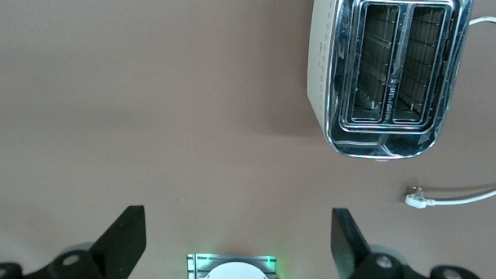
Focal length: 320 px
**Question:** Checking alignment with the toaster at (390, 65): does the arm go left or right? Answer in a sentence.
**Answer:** To grasp the toaster at (390, 65), the jaws have to slide right.

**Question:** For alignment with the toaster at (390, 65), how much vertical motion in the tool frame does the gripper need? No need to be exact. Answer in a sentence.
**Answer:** On the wrist cam picture, the toaster at (390, 65) is away from where the fingers aim, vertically, by 7 centimetres up.

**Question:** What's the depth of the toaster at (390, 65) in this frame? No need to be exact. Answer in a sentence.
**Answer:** Measured from the camera, the toaster at (390, 65) is 38 centimetres away.

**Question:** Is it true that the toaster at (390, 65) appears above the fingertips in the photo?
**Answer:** Yes.

